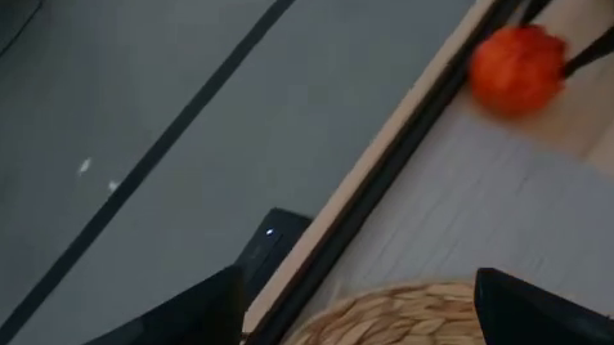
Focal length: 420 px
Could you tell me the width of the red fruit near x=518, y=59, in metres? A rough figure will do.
The red fruit near x=518, y=59: about 0.08 metres.
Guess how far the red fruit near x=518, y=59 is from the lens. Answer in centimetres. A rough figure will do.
35 centimetres from the camera.
